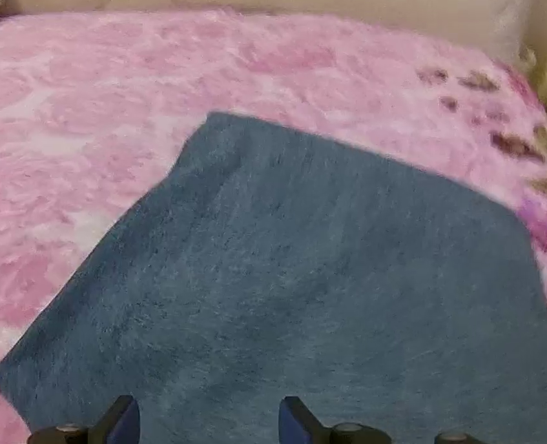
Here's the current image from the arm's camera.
Less than 1000 mm between the lens and the spot at pixel column 524, row 24? Write 1 for yes and 0 for no. 1
How far back from the lens is the spot at pixel column 449, row 149? 431 mm
What depth does the camera see the spot at pixel column 73, row 169 at? 404 mm
Work out how far the spot at pixel column 30, row 363 is from the camera's viewpoint. 186 mm
Taking 300 mm as the threshold, is the spot at pixel column 139, row 337 beyond it from the camera? Write 1 for yes and 0 for no. 0
Estimate the real-world distance between the spot at pixel column 524, row 24 and the spot at pixel column 30, row 363. 835 mm
Give the depth of the spot at pixel column 382, row 19 relative to the camera. 682 mm
What is the distance between the camera and the spot at pixel column 416, row 310? 238 mm
